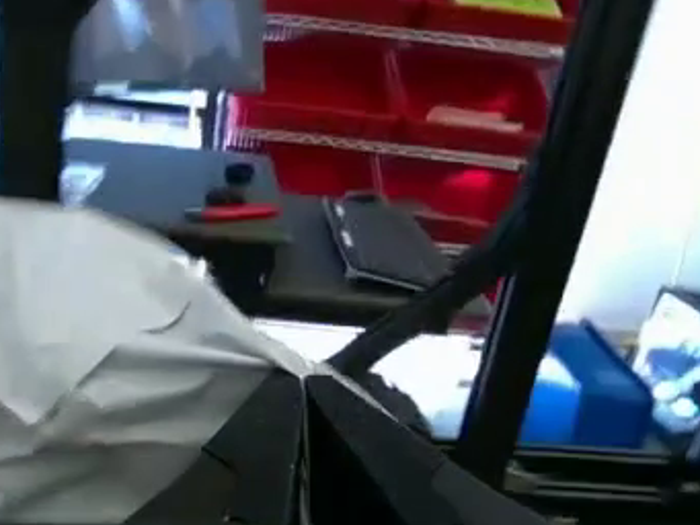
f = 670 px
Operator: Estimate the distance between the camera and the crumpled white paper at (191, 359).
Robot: Approximately 4.2 inches.
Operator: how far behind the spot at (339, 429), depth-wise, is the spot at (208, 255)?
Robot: Just about 33.9 inches.
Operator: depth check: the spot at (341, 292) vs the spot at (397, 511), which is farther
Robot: The spot at (341, 292) is more distant.
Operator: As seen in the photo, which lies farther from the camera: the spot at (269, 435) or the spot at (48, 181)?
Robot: It's the spot at (48, 181).
